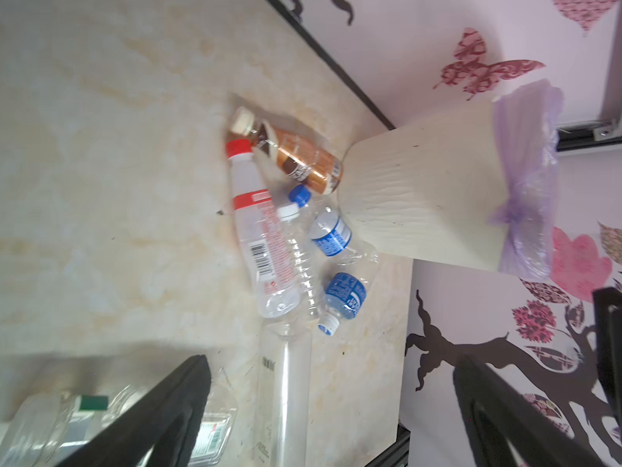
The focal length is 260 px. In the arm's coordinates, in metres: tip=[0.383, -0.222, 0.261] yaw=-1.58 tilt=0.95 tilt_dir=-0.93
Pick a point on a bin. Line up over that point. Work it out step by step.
Bin: at (417, 190)
Going straight down, the gripper lands at: (139, 286)
Gap right in the picture: about 0.289 m
Gap up in the picture: about 0.108 m
Picture right, in the arm's axes = (cos(yaw), sin(yaw)) = (cos(-1.58), sin(-1.58)) = (-0.009, -1.000)
Picture up, in the arm's axes = (-sin(yaw), cos(yaw)) = (1.000, -0.009)
Move = gap right * picture right + gap up * picture up = 0.289 * (-0.009, -1.000) + 0.108 * (1.000, -0.009) = (0.105, -0.290) m
Target = tip + move = (0.383, -0.222) + (0.105, -0.290) = (0.488, -0.512) m
Distance to move = sqrt(0.105^2 + (-0.290)^2) = 0.308 m
Lined up before the move (within 0.02 m)? 0.308 >= 0.02, so no
